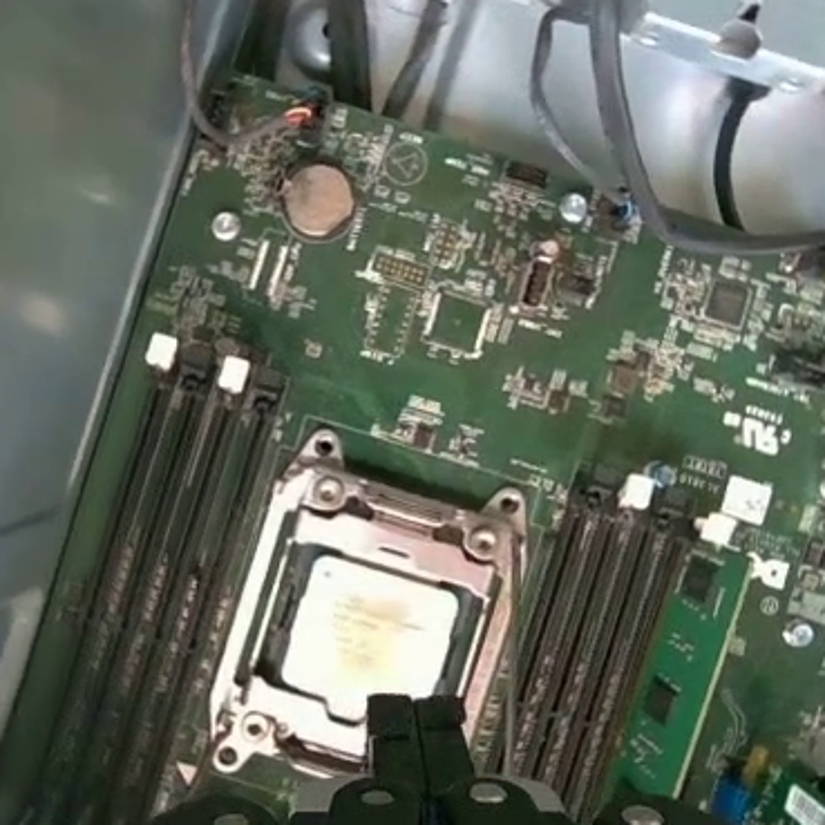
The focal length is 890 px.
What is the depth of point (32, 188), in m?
0.17
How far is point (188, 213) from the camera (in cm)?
25.7
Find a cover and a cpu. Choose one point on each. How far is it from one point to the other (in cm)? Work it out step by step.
Cover: pixel (392, 506), depth ≈ 25.0 cm
Cpu: pixel (365, 631), depth ≈ 24.8 cm
Difference across the image ≈ 3.6 cm
Depth difference = 25.0 - 24.8 = 0.2 cm
Total distance = √(difference across the image² + depth difference²) = √(3.6² + 0.2²) = 3.6 cm
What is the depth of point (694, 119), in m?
0.27
